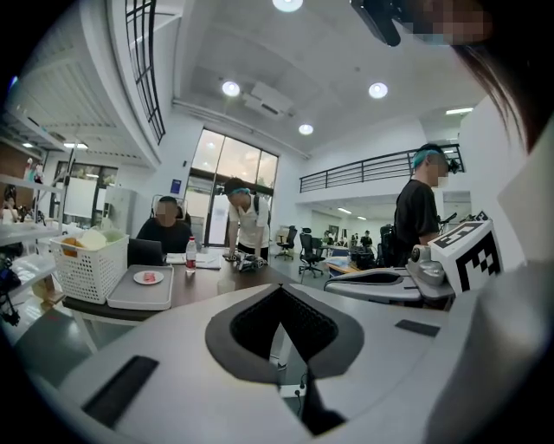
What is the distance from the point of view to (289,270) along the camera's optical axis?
3152mm

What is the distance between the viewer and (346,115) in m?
3.41

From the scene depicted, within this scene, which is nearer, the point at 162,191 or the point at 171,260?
the point at 171,260

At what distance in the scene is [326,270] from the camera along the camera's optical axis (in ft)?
11.20

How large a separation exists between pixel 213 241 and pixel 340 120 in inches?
240.21

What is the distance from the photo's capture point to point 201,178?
3840mm

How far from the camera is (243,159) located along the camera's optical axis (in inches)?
186.79

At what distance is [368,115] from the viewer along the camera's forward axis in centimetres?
304.7

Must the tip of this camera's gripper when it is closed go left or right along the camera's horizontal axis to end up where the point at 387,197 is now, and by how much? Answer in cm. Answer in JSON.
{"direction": "right", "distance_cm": 321.8}

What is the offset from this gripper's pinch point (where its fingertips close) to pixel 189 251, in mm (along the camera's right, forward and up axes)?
(-543, 576, -139)

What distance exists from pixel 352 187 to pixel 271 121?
384.0 cm

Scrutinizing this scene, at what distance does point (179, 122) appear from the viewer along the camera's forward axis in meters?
3.02

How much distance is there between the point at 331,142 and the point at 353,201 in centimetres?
265.1

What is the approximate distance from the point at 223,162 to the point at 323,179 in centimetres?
384.8

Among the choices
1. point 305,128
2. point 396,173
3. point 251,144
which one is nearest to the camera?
point 396,173

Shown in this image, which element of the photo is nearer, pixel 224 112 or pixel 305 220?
pixel 224 112

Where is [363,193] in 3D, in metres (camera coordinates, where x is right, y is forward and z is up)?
(2.681, 3.680, 0.826)

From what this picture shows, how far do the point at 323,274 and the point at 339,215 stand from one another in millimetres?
3445

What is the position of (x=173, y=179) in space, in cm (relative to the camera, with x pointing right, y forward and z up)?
(-306.8, 314.2, 119.7)

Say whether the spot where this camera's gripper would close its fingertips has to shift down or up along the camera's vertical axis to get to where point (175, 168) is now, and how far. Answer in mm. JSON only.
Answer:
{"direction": "up", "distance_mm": 1575}

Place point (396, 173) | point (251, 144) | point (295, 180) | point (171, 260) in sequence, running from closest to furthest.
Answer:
point (171, 260), point (396, 173), point (251, 144), point (295, 180)

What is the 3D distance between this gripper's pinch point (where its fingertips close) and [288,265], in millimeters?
3634

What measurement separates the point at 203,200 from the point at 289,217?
11.104 feet

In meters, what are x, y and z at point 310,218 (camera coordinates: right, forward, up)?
(1.564, 6.281, 0.089)

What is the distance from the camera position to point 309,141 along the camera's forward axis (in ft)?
16.97

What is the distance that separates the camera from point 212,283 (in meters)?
0.64

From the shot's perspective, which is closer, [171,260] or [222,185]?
[171,260]
